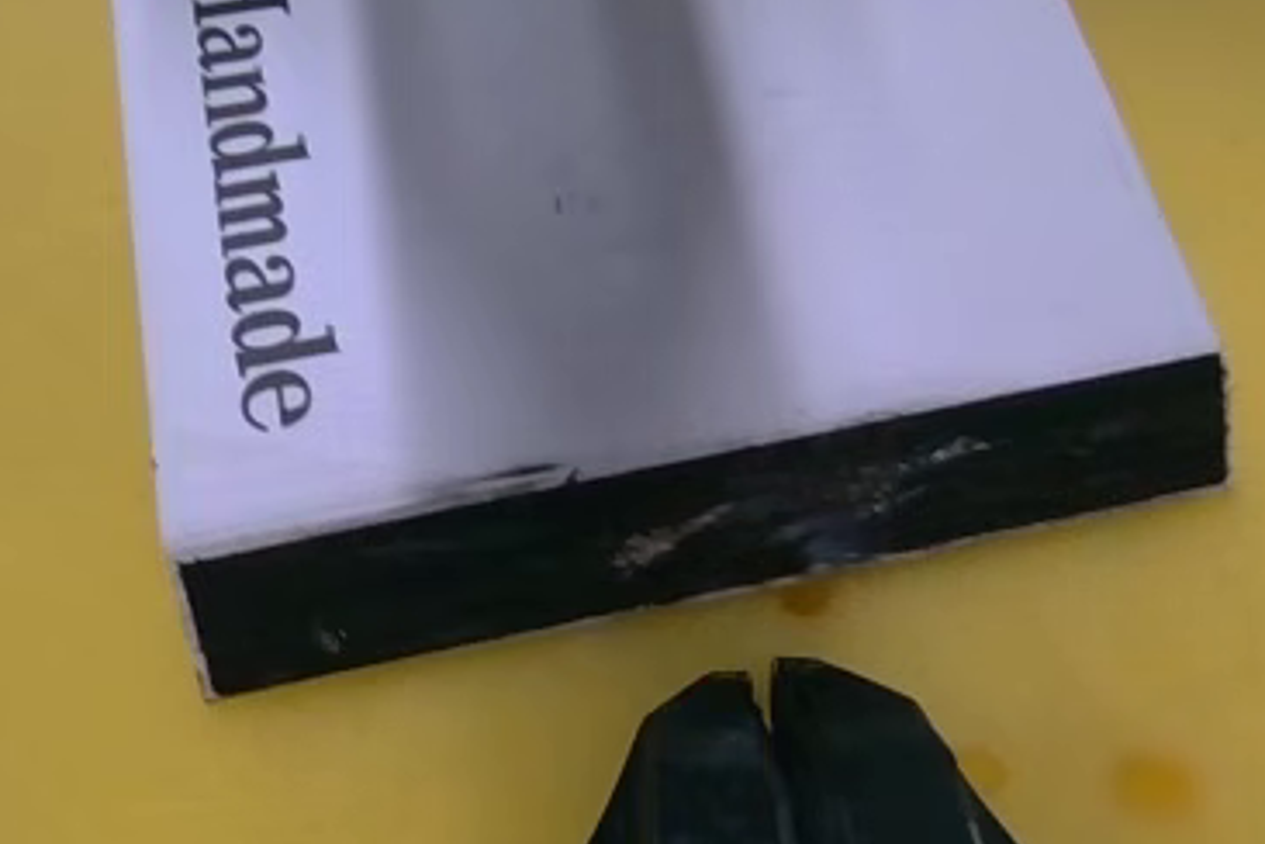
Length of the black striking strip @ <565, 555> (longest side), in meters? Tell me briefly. The longest measurement of the black striking strip @ <565, 555> is around 0.085 m.
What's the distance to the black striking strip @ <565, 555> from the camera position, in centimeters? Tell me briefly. The depth of the black striking strip @ <565, 555> is 10.6 cm.
